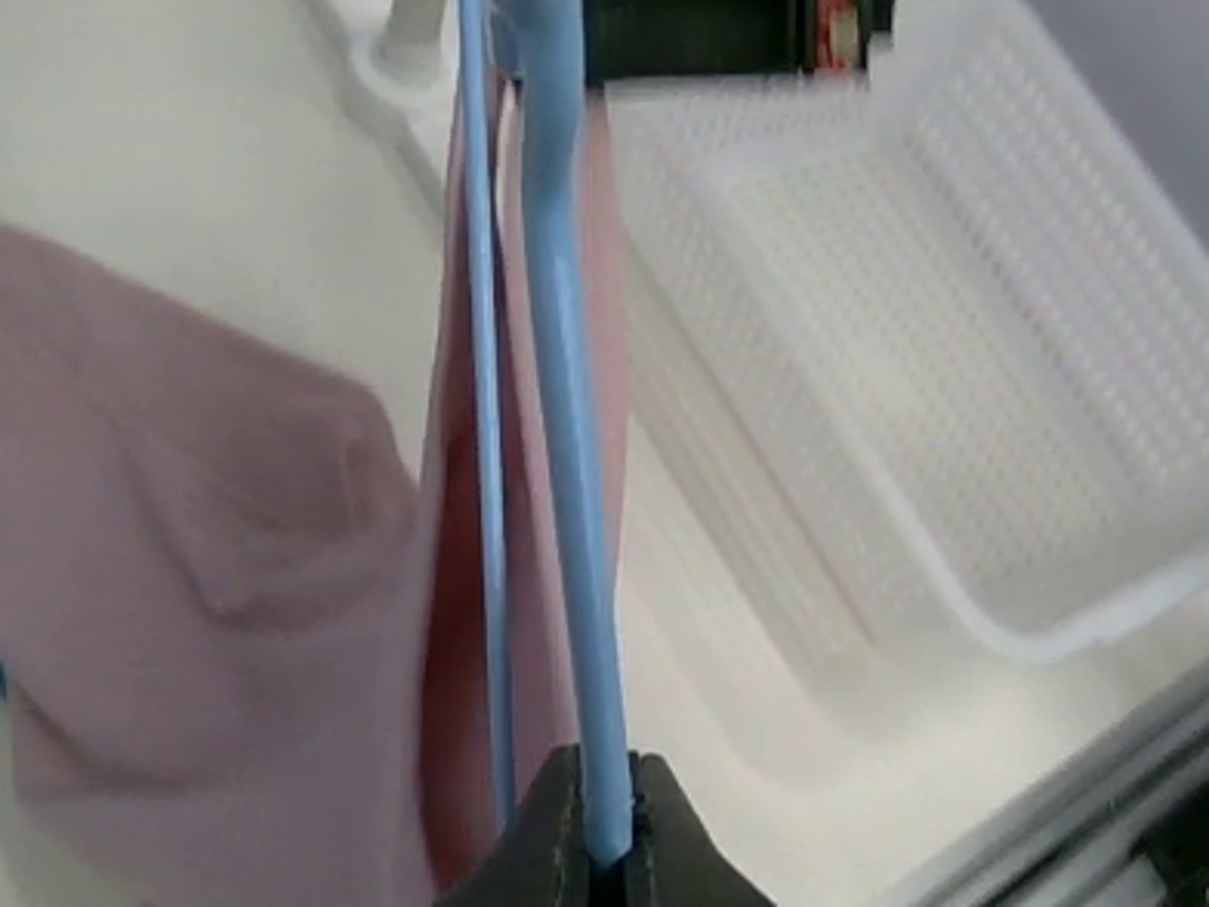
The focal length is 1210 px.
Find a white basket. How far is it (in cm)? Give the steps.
Position in the image: (1022, 424)
Edges: (702, 478), (1155, 189)
Size in pixels = sqrt((1155 - 702)**2 + (478 - 189)**2) = 537 px
Physical size ~ 27.6 cm
Depth = focal length * physical size / size in pixels = 1210 * 27.6 / 537 = 62.2 cm
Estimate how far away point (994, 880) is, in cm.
55.0
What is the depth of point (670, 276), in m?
0.574
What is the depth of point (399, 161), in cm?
58.0
